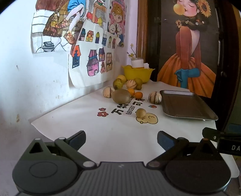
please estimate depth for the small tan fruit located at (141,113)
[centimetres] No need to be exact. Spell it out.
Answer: Twenty-nine centimetres.
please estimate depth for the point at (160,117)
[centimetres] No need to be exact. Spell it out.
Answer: Thirty-one centimetres.
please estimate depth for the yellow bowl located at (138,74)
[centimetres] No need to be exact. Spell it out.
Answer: Sixty-four centimetres.
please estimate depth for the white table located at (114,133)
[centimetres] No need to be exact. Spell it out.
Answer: Twenty-four centimetres.
